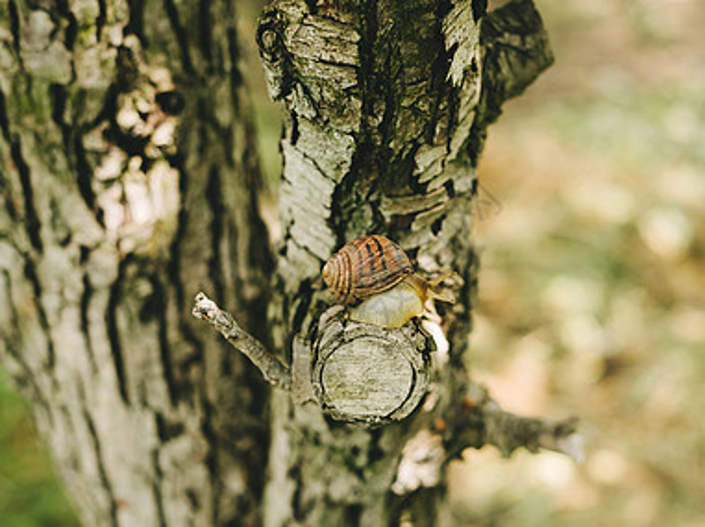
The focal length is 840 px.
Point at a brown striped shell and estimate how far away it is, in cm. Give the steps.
Position in the image: (365, 269)
Endpoints: (326, 283), (404, 252)
Span in the image = √((404 − 326)² + (283 − 252)²) = 84 px
Real span ≈ 3.1 cm
Depth = focal length × real span / span in the image = 840 × 3.1 / 84 = 31.0 cm
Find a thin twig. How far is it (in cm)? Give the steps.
Position in the image: (243, 341)
Endpoints: (195, 298), (291, 385)
Span in the image = √((291 − 195)² + (385 − 298)²) = 130 px
Real span ≈ 4.8 cm
Depth = focal length × real span / span in the image = 840 × 4.8 / 130 = 31.0 cm
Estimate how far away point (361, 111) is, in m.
0.303
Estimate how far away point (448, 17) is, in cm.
29.0
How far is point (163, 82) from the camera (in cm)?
38.9
